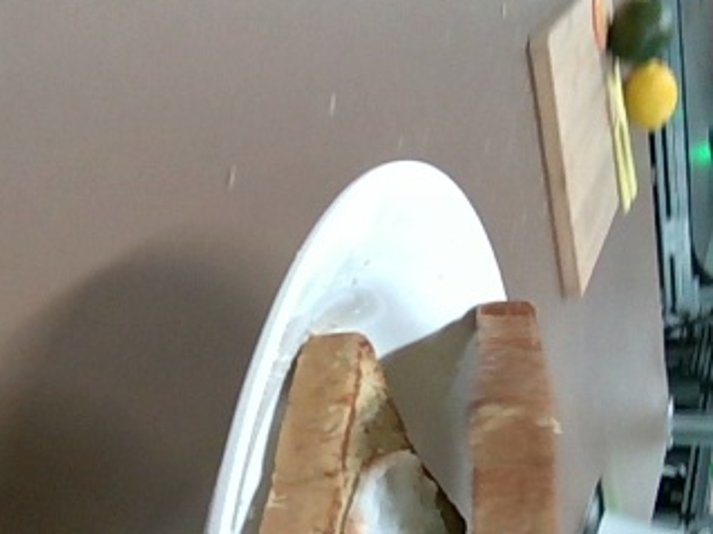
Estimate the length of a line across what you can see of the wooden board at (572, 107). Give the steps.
Actual size ≈ 26.3 cm
Edges: (569, 6), (579, 294)
Size in the image = √((579 - 569)² + (294 - 6)²) = 288 px
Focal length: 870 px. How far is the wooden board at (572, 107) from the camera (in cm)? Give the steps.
Distance = focal length × actual size / size in the image = 870 × 26.3 / 288 = 79.4 cm
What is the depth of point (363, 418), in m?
0.215
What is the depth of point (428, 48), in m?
0.509
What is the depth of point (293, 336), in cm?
21.6
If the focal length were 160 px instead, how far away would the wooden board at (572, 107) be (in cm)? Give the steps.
Distance = focal length × actual size / size in the image = 160 × 26.3 / 288 = 14.6 cm
